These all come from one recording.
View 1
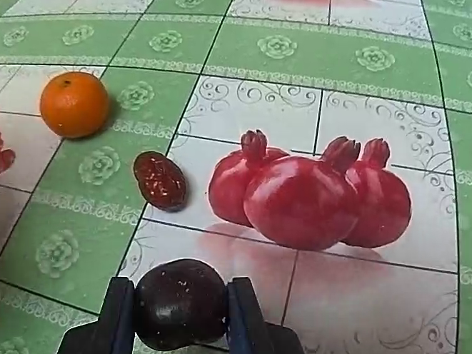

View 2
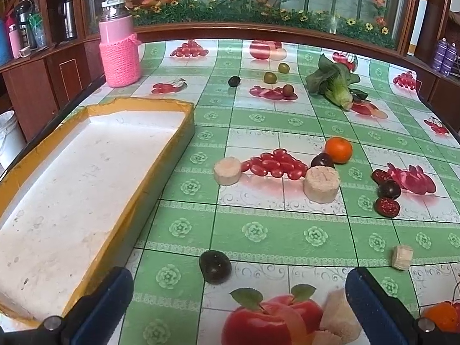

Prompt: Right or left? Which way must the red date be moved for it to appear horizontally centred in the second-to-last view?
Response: right

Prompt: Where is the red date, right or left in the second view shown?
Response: right

